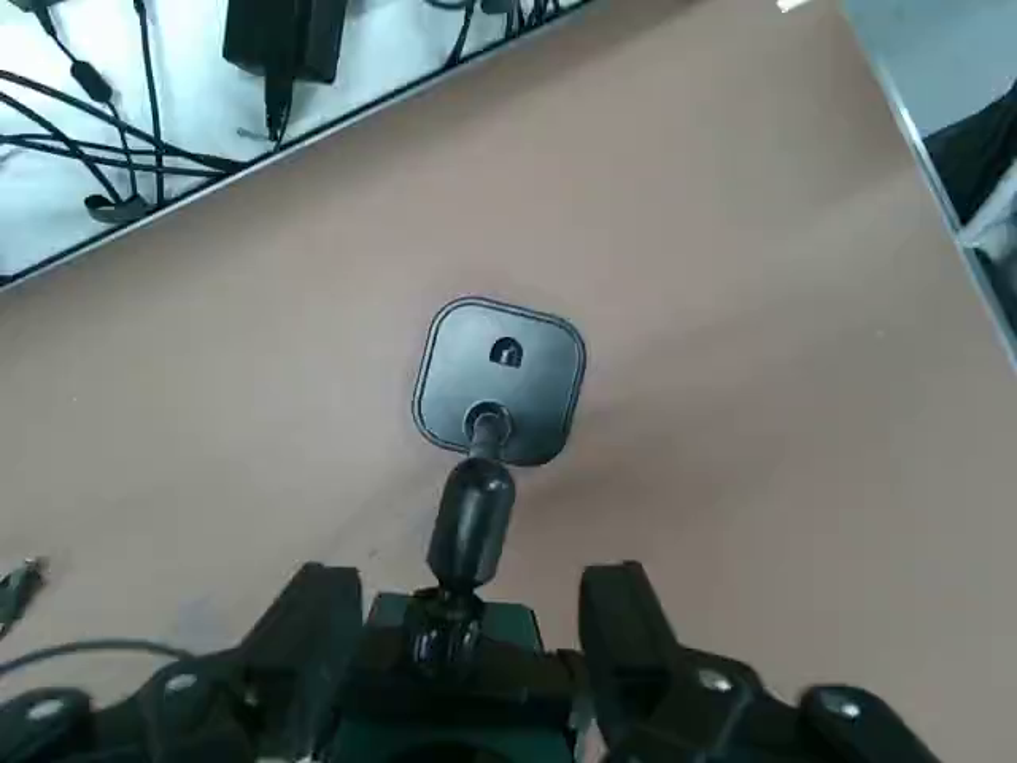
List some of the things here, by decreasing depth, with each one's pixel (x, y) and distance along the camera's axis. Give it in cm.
1. black fabric: [970, 156]; 54.1 cm
2. black cable: [212, 161]; 49.5 cm
3. black cable: [58, 650]; 48.6 cm
4. black square-base stand: [480, 353]; 48.2 cm
5. black cable connector: [278, 89]; 46.9 cm
6. black power adapter: [283, 42]; 44.9 cm

